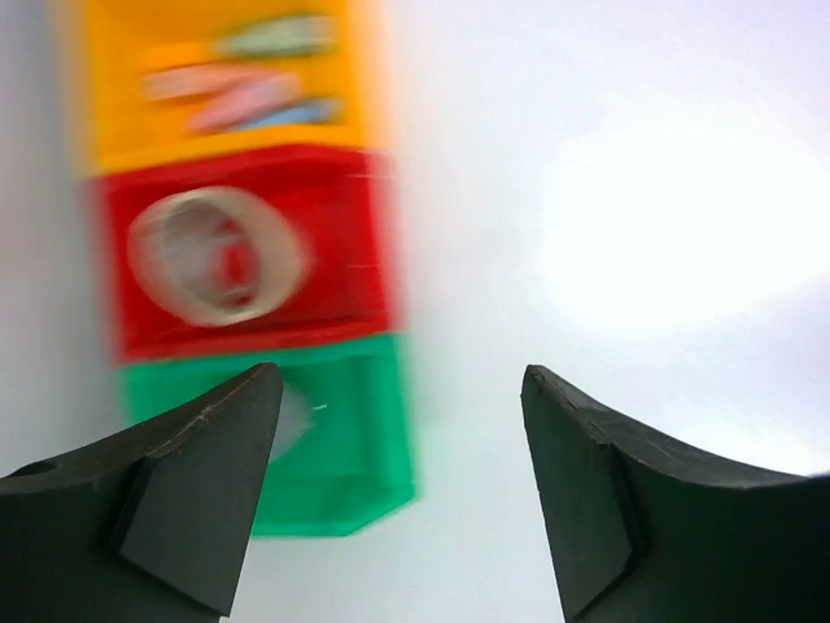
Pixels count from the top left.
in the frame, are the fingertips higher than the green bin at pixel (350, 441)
yes
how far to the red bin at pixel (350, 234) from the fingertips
20.8 centimeters
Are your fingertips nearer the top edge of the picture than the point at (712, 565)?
yes
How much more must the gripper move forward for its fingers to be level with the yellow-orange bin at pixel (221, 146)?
18.3 centimeters
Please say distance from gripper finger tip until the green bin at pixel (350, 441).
24.9 centimeters
